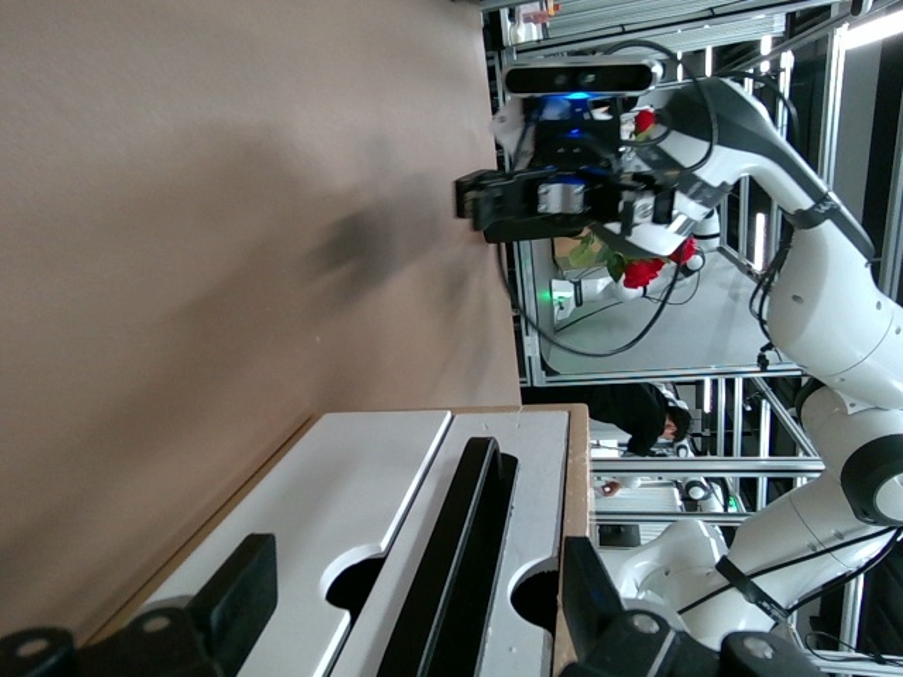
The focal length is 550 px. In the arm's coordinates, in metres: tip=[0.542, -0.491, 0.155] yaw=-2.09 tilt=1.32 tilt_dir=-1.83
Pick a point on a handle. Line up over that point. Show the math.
Handle: at (452, 564)
Where the gripper would land: (7, 534)
Offset right in the picture ≈ 0.042 m
Offset up in the picture ≈ -0.013 m
Picture right, in the arm's axes = (cos(yaw), sin(yaw)) = (cos(-2.09), sin(-2.09)) = (-0.496, -0.868)
Picture up, in the arm's axes = (-sin(yaw), cos(yaw)) = (0.868, -0.496)
Move = offset right * picture right + offset up * picture up = 0.042 * (-0.496, -0.868) + (-0.013) * (0.868, -0.496) = (-0.032, -0.030) m
Goal = tip + move = (0.542, -0.491) + (-0.032, -0.030) = (0.510, -0.521) m
Length of the move = sqrt((-0.032)^2 + (-0.030)^2) = 0.044 m
Lined up to begin with (within 0.02 m)? 0.044 >= 0.02, so no
